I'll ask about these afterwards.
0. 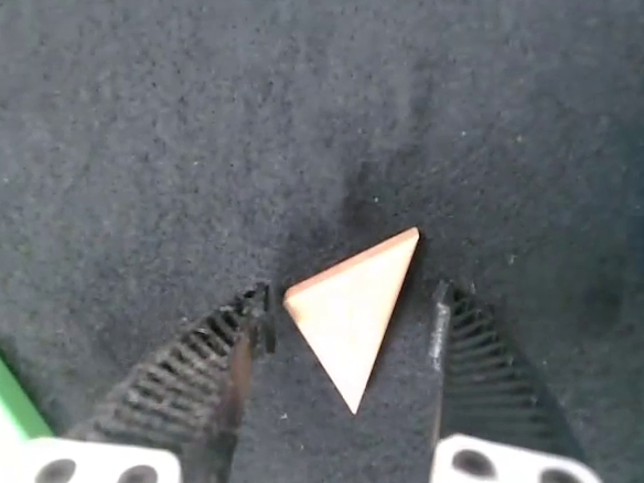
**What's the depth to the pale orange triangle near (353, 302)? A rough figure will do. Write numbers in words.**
twelve centimetres

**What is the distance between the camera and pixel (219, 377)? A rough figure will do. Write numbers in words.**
nine centimetres

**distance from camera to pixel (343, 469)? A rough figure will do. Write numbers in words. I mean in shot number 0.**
fifteen centimetres

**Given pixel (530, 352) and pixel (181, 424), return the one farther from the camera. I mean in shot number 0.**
pixel (530, 352)

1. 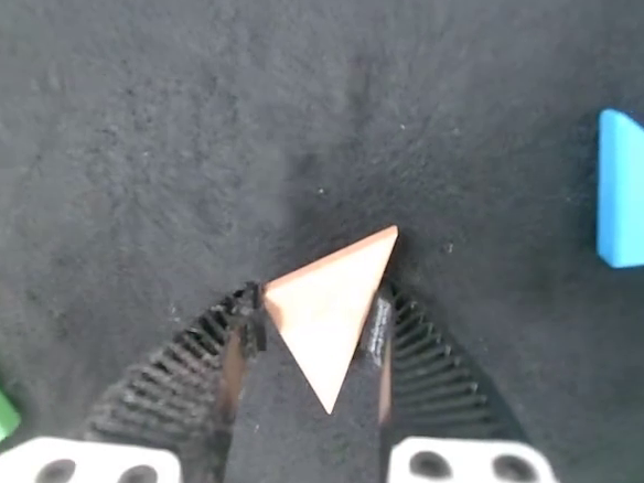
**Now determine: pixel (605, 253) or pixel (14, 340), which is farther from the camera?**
pixel (14, 340)

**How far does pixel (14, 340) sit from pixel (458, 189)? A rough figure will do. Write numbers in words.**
thirteen centimetres

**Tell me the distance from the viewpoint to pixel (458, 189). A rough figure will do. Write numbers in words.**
twelve centimetres

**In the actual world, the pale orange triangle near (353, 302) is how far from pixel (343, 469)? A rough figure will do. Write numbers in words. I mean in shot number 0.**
six centimetres

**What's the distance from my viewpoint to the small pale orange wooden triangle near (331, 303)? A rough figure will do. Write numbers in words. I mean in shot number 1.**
twelve centimetres

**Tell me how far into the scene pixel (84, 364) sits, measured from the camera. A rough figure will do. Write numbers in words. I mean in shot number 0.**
fourteen centimetres

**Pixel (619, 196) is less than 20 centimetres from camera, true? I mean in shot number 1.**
yes

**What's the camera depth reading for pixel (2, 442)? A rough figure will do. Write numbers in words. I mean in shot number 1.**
sixteen centimetres

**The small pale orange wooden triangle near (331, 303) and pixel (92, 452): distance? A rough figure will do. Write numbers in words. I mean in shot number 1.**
six centimetres

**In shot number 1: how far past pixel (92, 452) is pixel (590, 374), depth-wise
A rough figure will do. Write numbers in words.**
six centimetres

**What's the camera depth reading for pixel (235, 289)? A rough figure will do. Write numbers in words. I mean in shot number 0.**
thirteen centimetres

